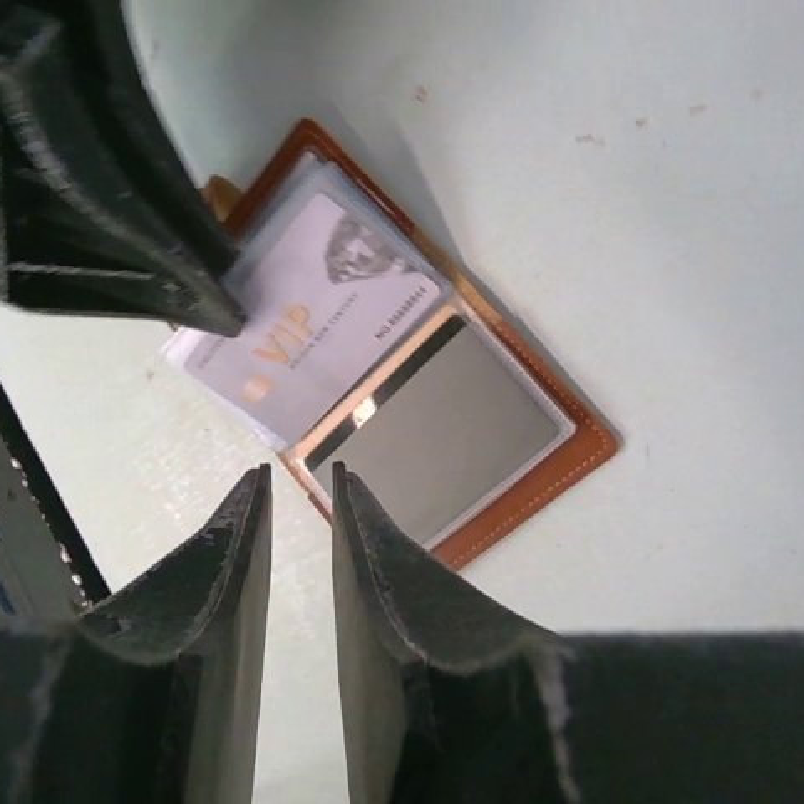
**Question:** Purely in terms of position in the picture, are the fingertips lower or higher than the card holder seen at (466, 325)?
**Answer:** lower

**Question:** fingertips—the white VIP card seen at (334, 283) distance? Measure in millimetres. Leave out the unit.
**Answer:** 122

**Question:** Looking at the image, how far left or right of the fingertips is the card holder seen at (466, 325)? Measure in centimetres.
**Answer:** right 5.6

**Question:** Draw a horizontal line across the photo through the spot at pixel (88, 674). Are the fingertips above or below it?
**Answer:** above

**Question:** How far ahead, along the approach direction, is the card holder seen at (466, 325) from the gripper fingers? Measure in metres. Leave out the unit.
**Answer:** 0.094

